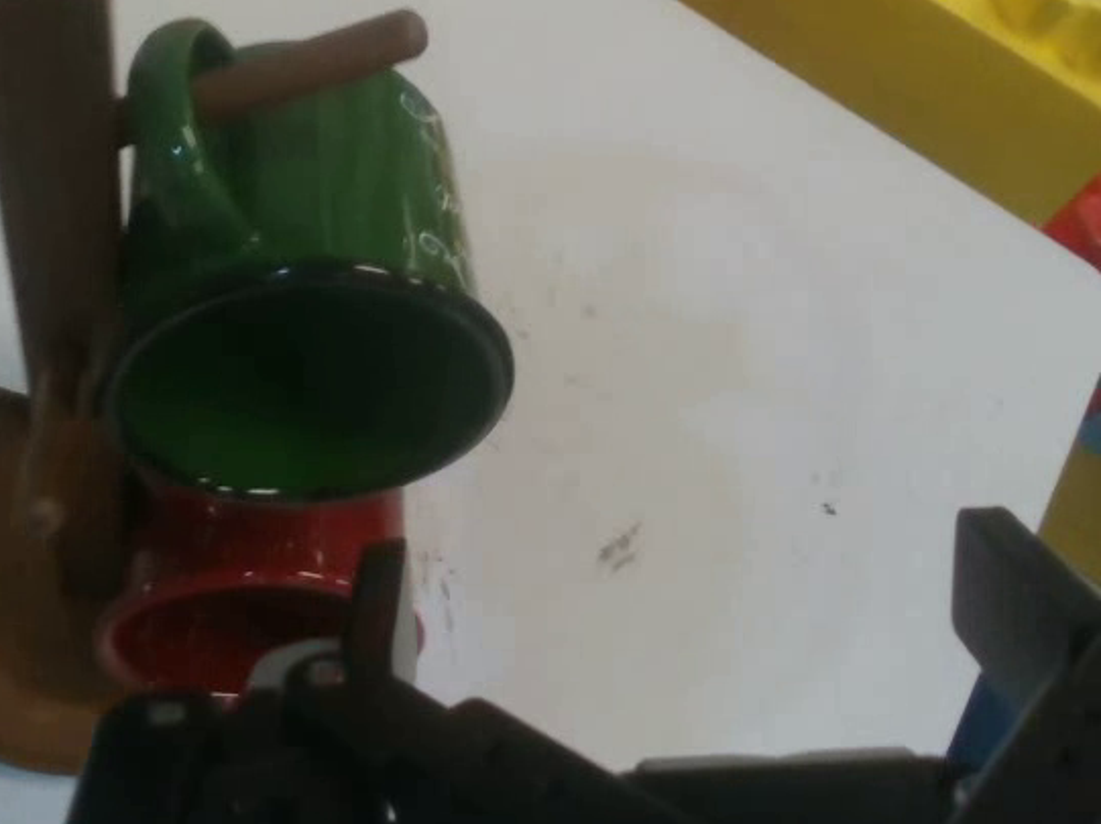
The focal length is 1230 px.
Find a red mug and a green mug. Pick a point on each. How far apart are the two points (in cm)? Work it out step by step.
Red mug: at (235, 580), depth ≈ 33.1 cm
Green mug: at (312, 355), depth ≈ 30.5 cm
Offset across the image ≈ 6.5 cm
Depth offset = 33.1 − 30.5 = 2.6 cm
Distance = √(offset across the image² + depth offset²) = √(6.5² + 2.6²) = 7.0 cm
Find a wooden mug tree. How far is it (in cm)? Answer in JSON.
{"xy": [5, 540], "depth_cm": 43.9}
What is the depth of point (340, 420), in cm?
29.8
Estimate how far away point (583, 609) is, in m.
0.493
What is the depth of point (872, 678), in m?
0.506
